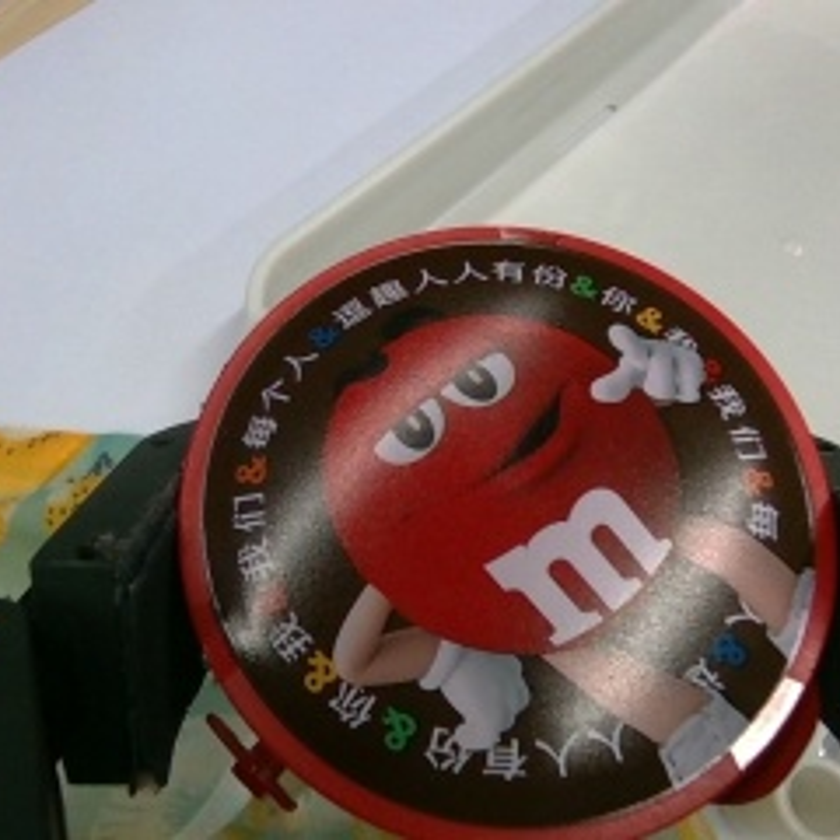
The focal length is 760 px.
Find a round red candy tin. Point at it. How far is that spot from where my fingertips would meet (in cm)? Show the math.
Where the fingertips would meet: at (477, 471), depth ≈ 11.4 cm
Round red candy tin: at (509, 544), depth ≈ 7.5 cm
Ahead = object depth − fingertip depth = 7.5 − 11.4 = -3.9 cm
Right of the fingertips ≈ 0.0 cm
Down from the fingertips ≈ 0.5 cm
Straight-line distance = √(ahead² + right² + down²) = √((-3.9)² + 0.0² + 0.5²) = 3.9 cm
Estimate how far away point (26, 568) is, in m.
0.183
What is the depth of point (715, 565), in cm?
7.5
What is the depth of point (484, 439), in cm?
8.0
